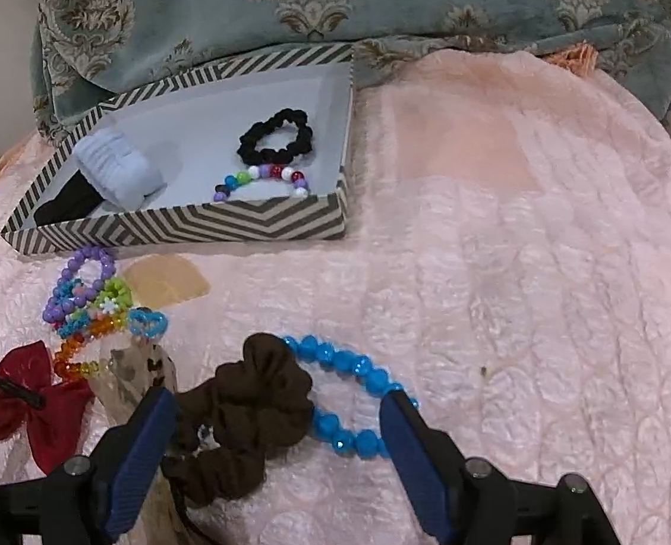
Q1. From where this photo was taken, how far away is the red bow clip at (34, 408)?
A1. Roughly 140 millimetres.

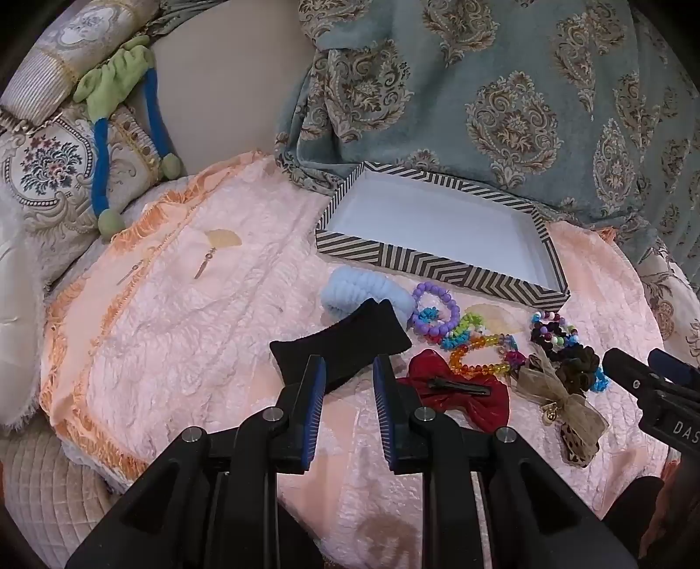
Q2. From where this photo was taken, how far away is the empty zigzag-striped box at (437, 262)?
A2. Roughly 281 millimetres.

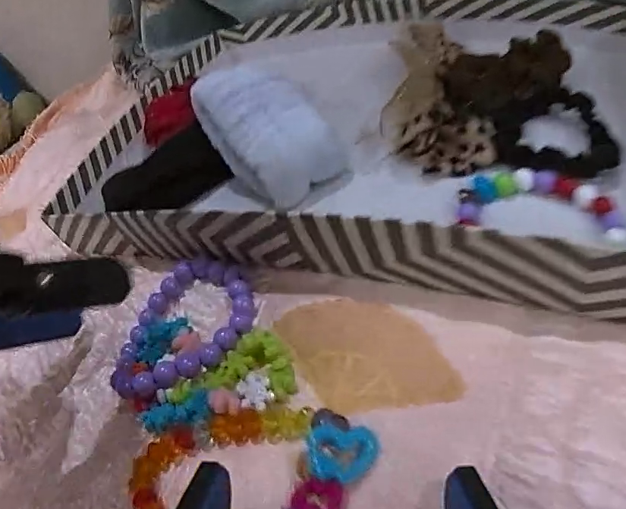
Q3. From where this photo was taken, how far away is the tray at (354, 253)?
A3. Roughly 163 millimetres.

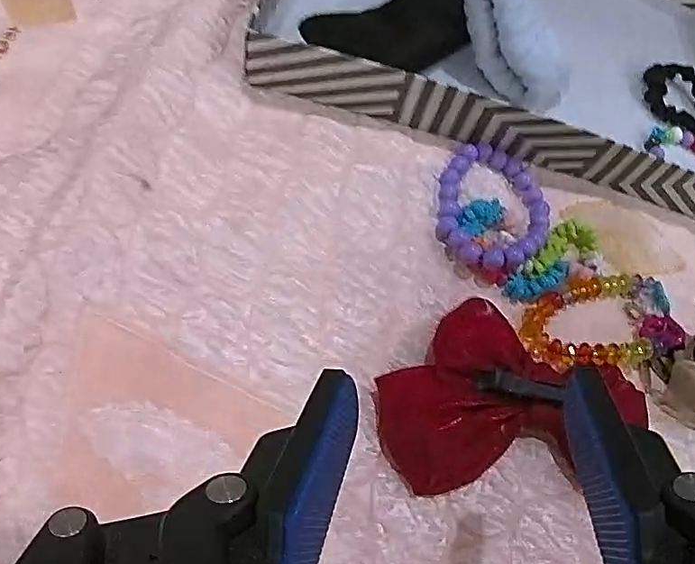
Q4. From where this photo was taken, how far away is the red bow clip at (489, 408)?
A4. Roughly 187 millimetres.

